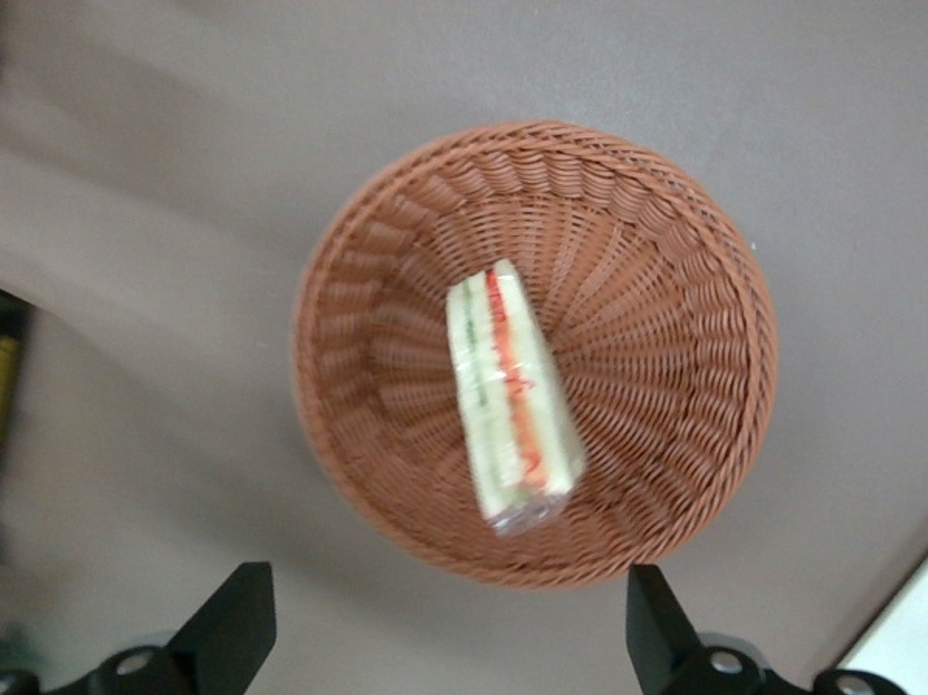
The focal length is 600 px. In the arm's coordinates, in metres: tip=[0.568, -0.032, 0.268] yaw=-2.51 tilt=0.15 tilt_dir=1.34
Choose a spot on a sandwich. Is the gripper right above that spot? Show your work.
Sandwich: pixel (512, 400)
Spot straight below the gripper: (511, 396)
Offset right in the image ≈ 0.000 m
Offset up in the image ≈ -0.003 m
Image right, in the arm's axes = (cos(yaw), sin(yaw)) = (cos(-2.51), sin(-2.51)) = (-0.807, -0.590)
Image up, in the arm's axes = (-sin(yaw), cos(yaw)) = (0.590, -0.807)
Move = offset right · image right + offset up · image up = 0.000 · (-0.807, -0.590) + (-0.003) · (0.590, -0.807) = (-0.002, 0.002) m
Goal = tip + move = (0.568, -0.032) + (-0.002, 0.002) = (0.566, -0.030) m
Length of the move = √((-0.002)² + 0.002²) = 0.003 m
Lined up (within 0.02 m)? 0.003 < 0.02, so yes
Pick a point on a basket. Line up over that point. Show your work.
Basket: pixel (666, 310)
Spot straight below the gripper: (511, 396)
Offset right in the image ≈ 0.092 m
Offset up in the image ≈ 0.034 m
Image right, in the arm's axes = (cos(yaw), sin(yaw)) = (cos(-2.51), sin(-2.51)) = (-0.807, -0.590)
Image up, in the arm's axes = (-sin(yaw), cos(yaw)) = (0.590, -0.807)
Move = offset right · image right + offset up · image up = 0.092 · (-0.807, -0.590) + 0.034 · (0.590, -0.807) = (-0.054, -0.082) m
Goal = tip + move = (0.568, -0.032) + (-0.054, -0.082) = (0.514, -0.114) m
Length of the move = √((-0.054)² + (-0.082)²) = 0.098 m
Lined up to begin with (within 0.02 m)? 0.098 ≥ 0.02, so no
